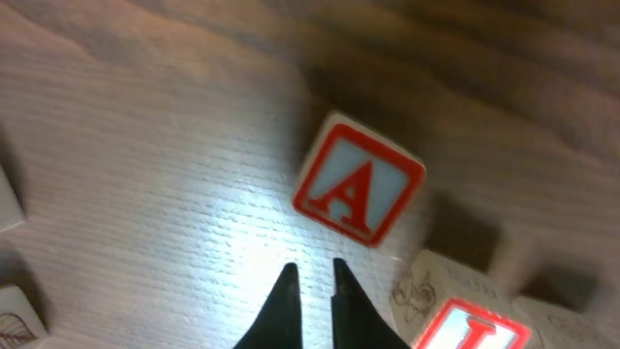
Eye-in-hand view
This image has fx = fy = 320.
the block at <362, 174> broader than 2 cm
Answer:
Yes
